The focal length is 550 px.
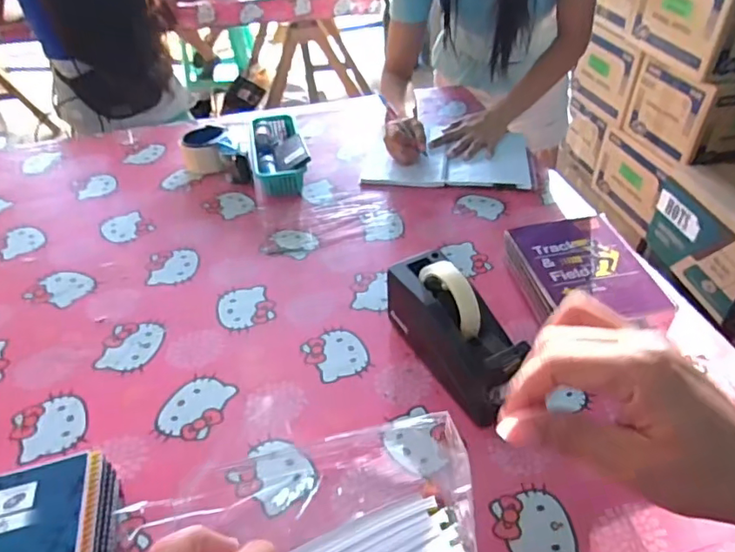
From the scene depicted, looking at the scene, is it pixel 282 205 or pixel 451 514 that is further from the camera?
pixel 282 205

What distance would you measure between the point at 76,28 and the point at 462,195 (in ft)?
3.953

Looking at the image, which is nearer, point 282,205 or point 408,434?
point 408,434

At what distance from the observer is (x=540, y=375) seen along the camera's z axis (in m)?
0.233

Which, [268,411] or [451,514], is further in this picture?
[268,411]

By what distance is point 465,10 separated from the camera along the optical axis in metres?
1.057

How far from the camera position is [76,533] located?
18.98 inches

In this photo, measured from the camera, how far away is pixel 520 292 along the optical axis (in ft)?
2.445

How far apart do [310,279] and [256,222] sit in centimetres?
17.6

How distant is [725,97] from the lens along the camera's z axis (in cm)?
163.1

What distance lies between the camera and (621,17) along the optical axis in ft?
6.146

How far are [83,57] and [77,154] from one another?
2.012 ft

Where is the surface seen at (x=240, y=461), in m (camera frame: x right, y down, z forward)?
(-0.132, 0.194, 0.588)

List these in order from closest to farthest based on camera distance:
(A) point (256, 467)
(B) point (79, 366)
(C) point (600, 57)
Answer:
(A) point (256, 467), (B) point (79, 366), (C) point (600, 57)

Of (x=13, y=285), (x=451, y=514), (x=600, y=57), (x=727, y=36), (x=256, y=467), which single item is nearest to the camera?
(x=451, y=514)

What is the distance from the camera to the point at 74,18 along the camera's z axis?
1.510 metres

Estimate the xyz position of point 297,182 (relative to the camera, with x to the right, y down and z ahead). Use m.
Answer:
(-0.117, -0.158, 0.938)

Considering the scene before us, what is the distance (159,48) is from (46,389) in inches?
50.22

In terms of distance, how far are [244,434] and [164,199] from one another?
518mm

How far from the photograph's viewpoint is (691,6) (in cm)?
157.5

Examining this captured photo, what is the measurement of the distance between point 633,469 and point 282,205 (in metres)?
0.799

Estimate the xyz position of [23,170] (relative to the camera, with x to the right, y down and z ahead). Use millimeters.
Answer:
(-625, -193, 1061)

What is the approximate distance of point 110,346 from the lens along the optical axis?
0.714 meters
